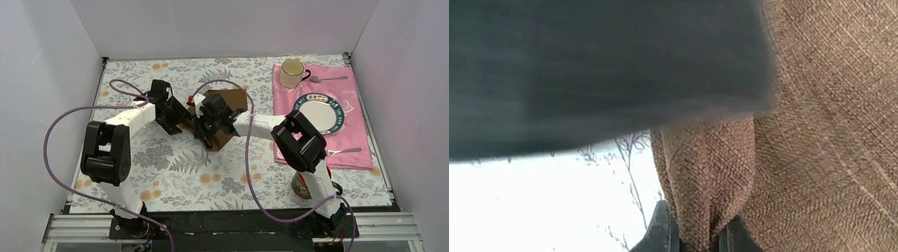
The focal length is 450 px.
To grasp the blurred dark mass located at (549, 17), the jaws have to slide left.
